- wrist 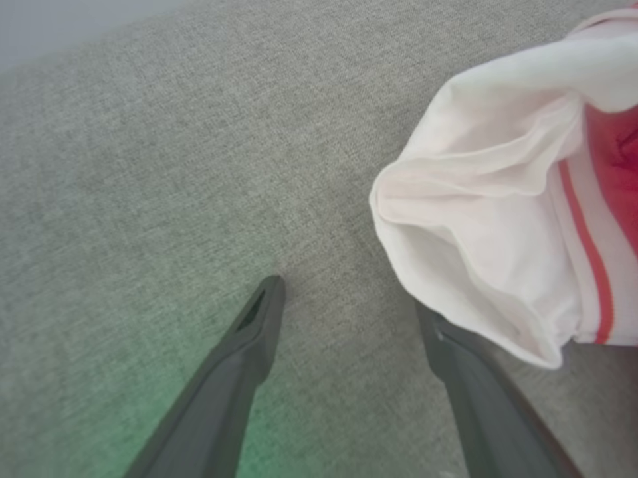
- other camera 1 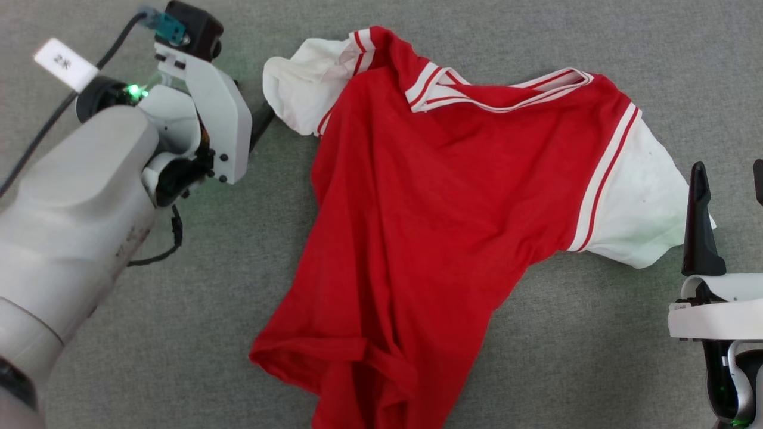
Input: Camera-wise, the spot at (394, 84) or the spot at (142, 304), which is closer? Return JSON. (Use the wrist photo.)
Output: {"answer": "spot at (142, 304)"}
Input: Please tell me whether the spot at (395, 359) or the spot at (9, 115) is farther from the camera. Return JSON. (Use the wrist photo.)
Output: {"answer": "spot at (9, 115)"}
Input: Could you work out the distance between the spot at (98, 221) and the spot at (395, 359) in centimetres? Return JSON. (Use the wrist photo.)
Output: {"answer_cm": 10.8}
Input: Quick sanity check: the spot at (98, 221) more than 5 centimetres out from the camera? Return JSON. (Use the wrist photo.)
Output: {"answer": true}
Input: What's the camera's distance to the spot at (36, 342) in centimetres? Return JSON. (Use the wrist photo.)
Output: {"answer_cm": 10.4}
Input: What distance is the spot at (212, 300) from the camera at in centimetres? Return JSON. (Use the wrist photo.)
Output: {"answer_cm": 10.8}
